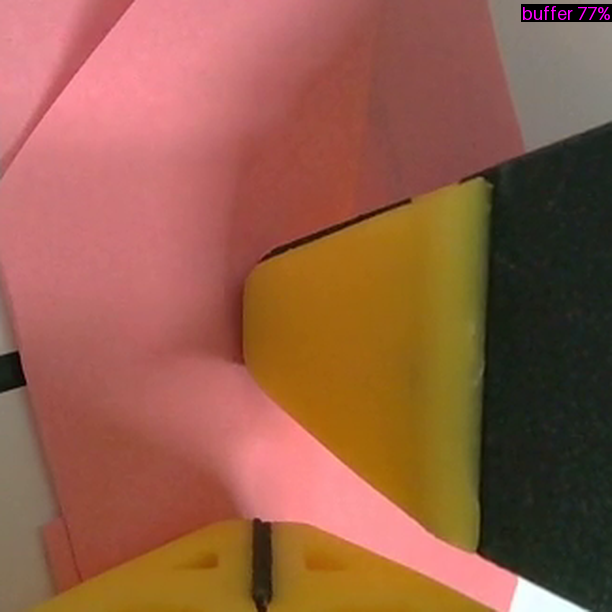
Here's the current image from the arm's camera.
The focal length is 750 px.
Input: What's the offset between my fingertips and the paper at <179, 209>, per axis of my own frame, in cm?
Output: 1.1 cm left; 3.8 cm up; 2.3 cm forward
